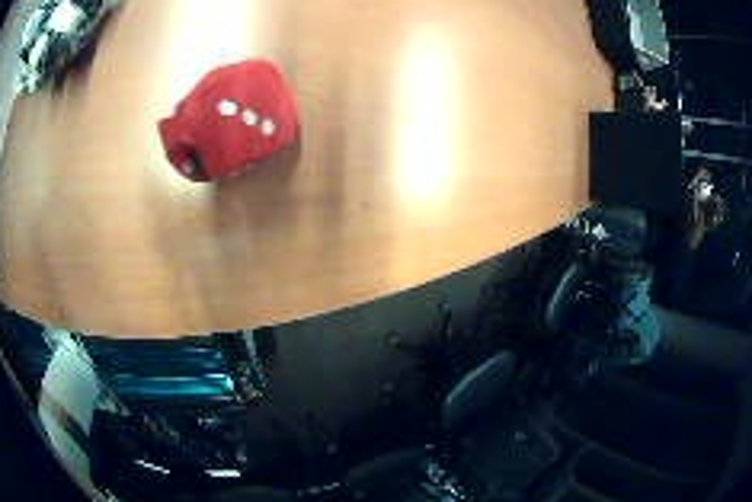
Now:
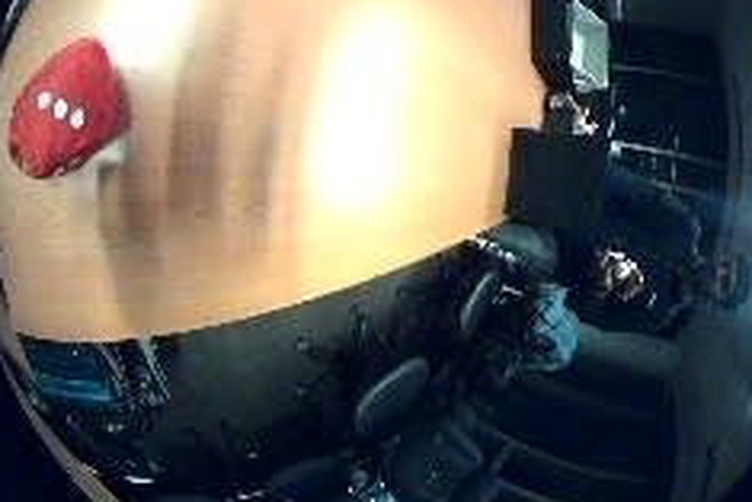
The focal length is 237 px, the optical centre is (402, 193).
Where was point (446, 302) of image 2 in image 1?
[530, 298]
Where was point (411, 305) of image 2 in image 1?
[495, 302]
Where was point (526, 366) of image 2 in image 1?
[610, 360]
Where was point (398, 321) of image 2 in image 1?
[482, 318]
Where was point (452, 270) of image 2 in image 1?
[535, 266]
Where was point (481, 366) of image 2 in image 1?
[563, 363]
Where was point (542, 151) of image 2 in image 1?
[617, 134]
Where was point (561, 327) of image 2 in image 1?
[645, 319]
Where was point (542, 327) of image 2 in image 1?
[626, 320]
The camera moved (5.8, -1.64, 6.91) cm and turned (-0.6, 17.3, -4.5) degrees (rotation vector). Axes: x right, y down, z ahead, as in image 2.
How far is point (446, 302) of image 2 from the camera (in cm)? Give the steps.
Match in image 1: (530, 298)
Lens distortion: too large to triangulate
Estimated depth ≈ 224.0 cm
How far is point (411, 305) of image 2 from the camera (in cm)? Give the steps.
Match in image 1: (495, 302)
Lens distortion: too large to triangulate
Estimated depth ≈ 186.4 cm
